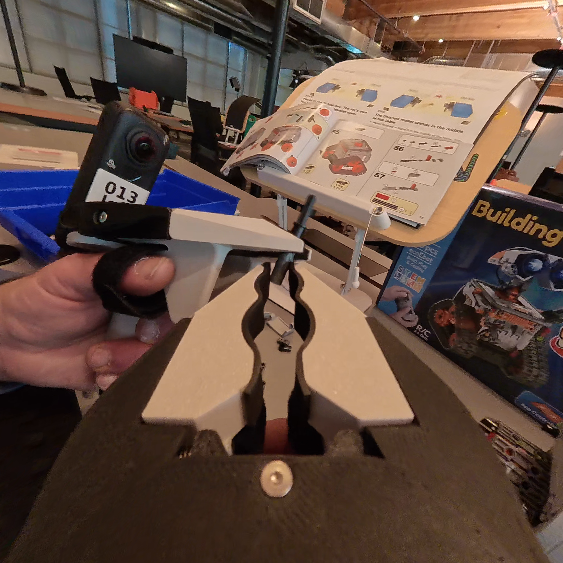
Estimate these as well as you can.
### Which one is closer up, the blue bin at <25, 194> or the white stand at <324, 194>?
Pretty sure it's the white stand.

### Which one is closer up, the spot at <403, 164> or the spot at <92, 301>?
Pretty sure it's the spot at <92, 301>.

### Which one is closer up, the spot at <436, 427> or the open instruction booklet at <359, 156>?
Pretty sure it's the spot at <436, 427>.

